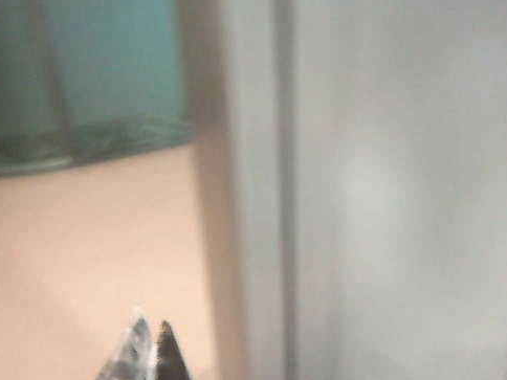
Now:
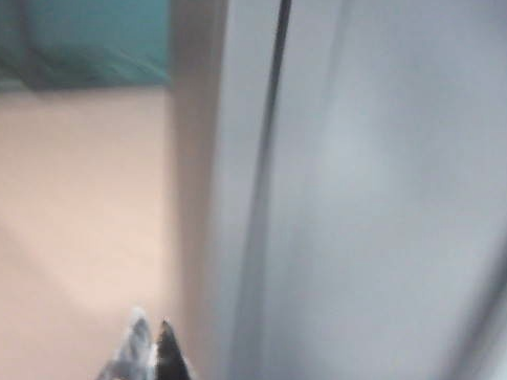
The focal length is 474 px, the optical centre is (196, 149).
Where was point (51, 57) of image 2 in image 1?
[92, 130]
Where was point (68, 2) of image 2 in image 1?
[102, 79]
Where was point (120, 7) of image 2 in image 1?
[151, 76]
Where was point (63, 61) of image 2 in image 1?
[103, 132]
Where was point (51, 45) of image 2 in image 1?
[91, 119]
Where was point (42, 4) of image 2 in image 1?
[79, 85]
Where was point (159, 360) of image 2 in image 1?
on the gripper
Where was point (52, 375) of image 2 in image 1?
out of view
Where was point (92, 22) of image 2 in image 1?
[126, 93]
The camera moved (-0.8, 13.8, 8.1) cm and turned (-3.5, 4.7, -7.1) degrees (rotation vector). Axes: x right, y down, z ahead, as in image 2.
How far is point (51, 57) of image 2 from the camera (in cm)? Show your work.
Match in image 1: (92, 130)
Lens distortion: small
Corrected for the turn = (92, 130) rotated by (3.5, -4.7, 7.1) degrees = (55, 85)
Disparity in y = 85 - 57 = 28 px
Pixels from centre = 85 - 149 = -64 px
Depth = (focal length * move down - pixels from centre * move ahead) / disparity = (474 * 13.8 - (-64) * 8.1) / 28 = (6541.2 - (-518.4)) / 28 = 7059.6 / 28 = 252.1 cm
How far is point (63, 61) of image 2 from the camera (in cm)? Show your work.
Match in image 1: (103, 132)
Lens distortion: small
Corrected for the turn = (103, 132) rotated by (3.5, -4.7, 7.1) degrees = (66, 88)
Disparity in y = 88 - 61 = 27 px
Pixels from centre = 88 - 149 = -61 px
Depth = (focal length * move down - pixels from centre * move ahead) / disparity = (474 * 13.8 - (-61) * 8.1) / 27 = (6541.2 - (-494.1)) / 27 = 7035.3 / 27 = 260.6 cm
